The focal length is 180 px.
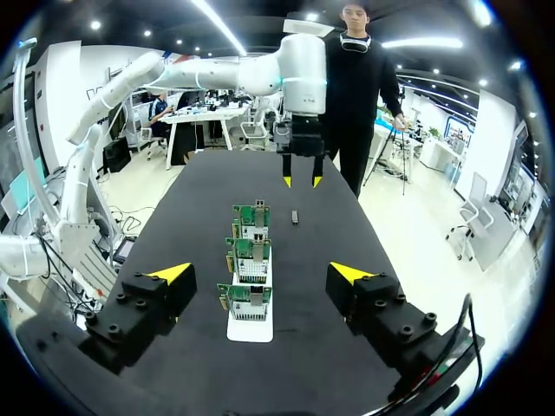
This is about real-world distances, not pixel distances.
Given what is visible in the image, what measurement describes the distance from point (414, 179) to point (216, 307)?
357.0cm

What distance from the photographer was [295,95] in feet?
1.097

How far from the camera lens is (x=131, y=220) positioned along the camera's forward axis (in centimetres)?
152.7

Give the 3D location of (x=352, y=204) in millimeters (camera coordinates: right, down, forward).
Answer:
(278, 8, 556)

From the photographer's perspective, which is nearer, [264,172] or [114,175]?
[264,172]

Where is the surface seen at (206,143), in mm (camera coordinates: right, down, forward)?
(-1019, -996, 2868)

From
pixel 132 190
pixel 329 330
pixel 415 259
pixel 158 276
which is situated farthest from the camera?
pixel 132 190

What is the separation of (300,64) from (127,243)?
119.3 cm

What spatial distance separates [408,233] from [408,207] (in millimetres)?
539

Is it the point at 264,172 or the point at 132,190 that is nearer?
the point at 264,172

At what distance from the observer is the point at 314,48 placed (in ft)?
0.887

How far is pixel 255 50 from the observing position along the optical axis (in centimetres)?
463.0

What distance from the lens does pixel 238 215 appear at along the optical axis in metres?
0.319

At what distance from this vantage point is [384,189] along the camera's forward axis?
2165 mm

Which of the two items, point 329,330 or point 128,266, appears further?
point 128,266

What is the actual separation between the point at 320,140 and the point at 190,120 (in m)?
2.114

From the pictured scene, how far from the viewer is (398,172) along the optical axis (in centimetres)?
254.8

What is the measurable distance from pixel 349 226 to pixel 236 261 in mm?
346

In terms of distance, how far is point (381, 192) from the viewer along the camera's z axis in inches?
82.51

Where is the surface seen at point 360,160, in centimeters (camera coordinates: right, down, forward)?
(60.2, -27.0, 106.0)

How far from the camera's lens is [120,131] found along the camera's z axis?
2500mm

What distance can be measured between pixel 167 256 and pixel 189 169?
0.454 meters

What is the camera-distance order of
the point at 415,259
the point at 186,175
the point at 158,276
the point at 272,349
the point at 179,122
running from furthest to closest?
the point at 179,122 > the point at 415,259 > the point at 186,175 > the point at 272,349 > the point at 158,276
